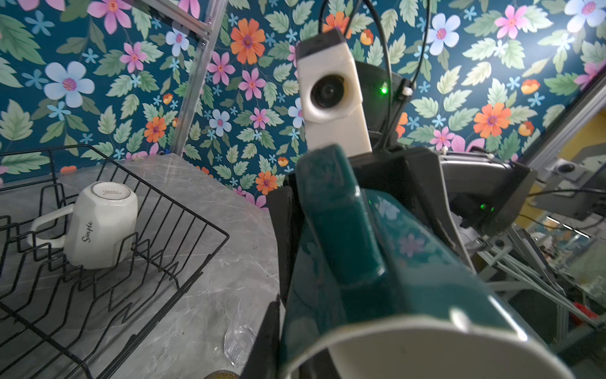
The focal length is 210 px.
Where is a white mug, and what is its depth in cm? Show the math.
Location: (104, 209)
Opposite edges: (75, 202), (113, 264)
Apparent span = √((113 - 75)² + (264 - 202)²) = 73 px
True span ≈ 10.4 cm
Depth = focal length · true span / apparent span = 210 · 10.4 / 73 = 29.9 cm
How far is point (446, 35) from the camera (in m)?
0.567
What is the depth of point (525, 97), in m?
0.567
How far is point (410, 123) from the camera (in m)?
0.644
